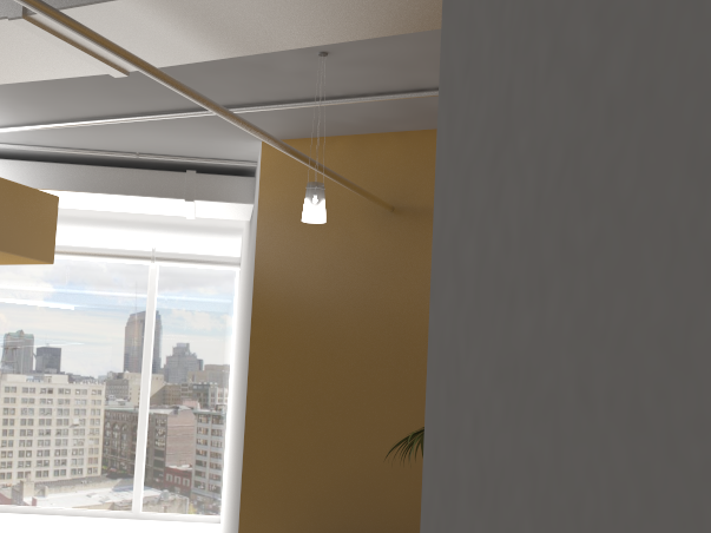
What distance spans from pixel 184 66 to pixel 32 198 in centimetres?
303

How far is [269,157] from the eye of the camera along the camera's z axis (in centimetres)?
1001

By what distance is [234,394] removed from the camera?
46.5ft

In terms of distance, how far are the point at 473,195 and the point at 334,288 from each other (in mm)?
8011

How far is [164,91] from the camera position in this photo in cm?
860

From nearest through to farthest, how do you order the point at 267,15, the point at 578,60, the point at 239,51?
the point at 578,60
the point at 267,15
the point at 239,51

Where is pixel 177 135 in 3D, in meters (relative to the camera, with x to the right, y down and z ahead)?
(-1.71, -1.26, 9.96)

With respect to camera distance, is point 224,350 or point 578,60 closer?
point 578,60

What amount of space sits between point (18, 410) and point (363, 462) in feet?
32.2

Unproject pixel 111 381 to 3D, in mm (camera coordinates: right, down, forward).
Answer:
(-4126, 1943, 17396)

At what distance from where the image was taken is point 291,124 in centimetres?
944

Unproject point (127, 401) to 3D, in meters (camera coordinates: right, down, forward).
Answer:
(-3.85, 2.28, 17.40)

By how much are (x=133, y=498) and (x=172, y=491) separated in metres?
0.66

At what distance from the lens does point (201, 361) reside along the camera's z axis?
17669 millimetres

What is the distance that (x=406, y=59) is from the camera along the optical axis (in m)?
7.64

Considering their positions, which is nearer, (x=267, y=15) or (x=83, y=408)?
(x=267, y=15)

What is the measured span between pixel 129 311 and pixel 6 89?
923cm

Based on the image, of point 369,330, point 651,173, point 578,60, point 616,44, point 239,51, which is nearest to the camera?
point 651,173

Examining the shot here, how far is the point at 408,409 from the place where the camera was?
9115 millimetres

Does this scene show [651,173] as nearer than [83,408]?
Yes

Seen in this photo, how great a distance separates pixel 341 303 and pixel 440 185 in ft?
25.4

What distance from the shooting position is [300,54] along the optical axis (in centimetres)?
761

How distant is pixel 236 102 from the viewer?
8827 millimetres
